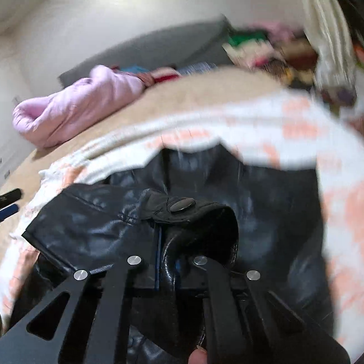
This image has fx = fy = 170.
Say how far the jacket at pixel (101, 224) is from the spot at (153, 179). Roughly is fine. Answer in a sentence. A string stretched from the jacket at pixel (101, 224) to the spot at (153, 179) would measure 5 in.
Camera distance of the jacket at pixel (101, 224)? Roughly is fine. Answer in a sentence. The range from the camera to the jacket at pixel (101, 224) is 8 in.
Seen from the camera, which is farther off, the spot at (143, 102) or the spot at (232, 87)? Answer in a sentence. Between the spot at (143, 102) and the spot at (232, 87), the object deeper in the scene is the spot at (143, 102).
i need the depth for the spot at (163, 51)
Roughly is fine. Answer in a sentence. The spot at (163, 51) sits 55 in from the camera.
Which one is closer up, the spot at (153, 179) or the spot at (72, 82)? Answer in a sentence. Between the spot at (153, 179) and the spot at (72, 82), the one that comes first in depth is the spot at (153, 179).
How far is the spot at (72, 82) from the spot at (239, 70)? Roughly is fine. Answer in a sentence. Between the spot at (72, 82) and the spot at (239, 70), the distance is 75 in.
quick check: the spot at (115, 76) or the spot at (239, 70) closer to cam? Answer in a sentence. Of the two, the spot at (115, 76) and the spot at (239, 70), the one nearest the camera is the spot at (115, 76).
